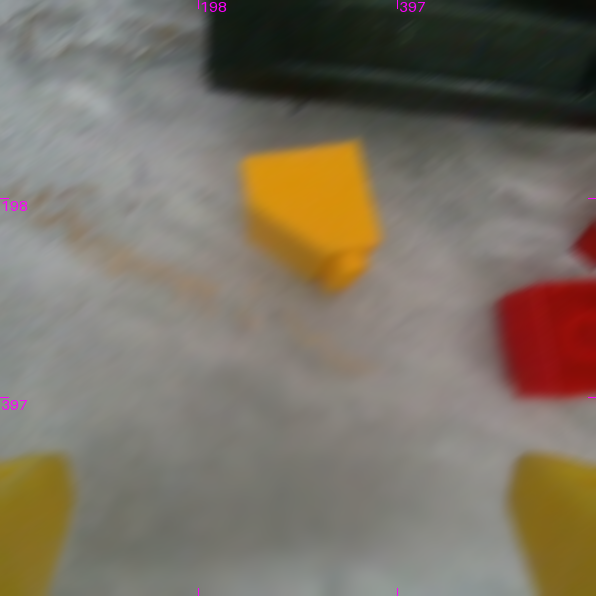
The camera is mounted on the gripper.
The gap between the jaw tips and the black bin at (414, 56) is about 11.1 centimeters.
